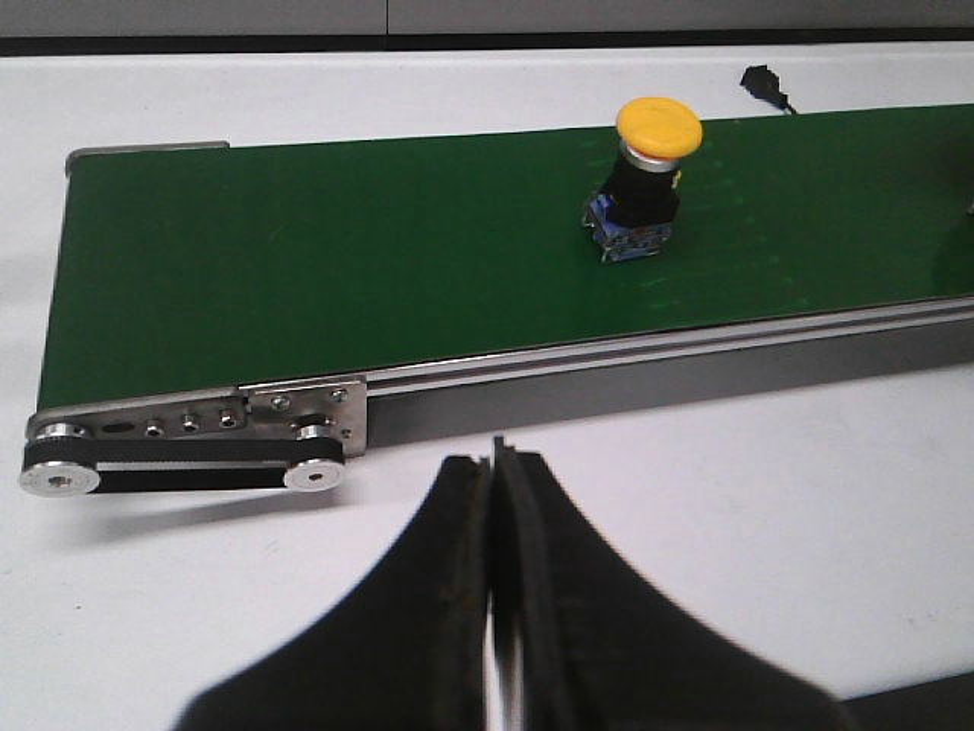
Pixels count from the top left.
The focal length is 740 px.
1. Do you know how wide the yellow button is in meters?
0.037 meters
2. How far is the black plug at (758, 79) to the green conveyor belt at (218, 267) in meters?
0.448 meters
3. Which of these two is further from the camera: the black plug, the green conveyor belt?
the black plug
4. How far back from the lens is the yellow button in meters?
0.325 meters
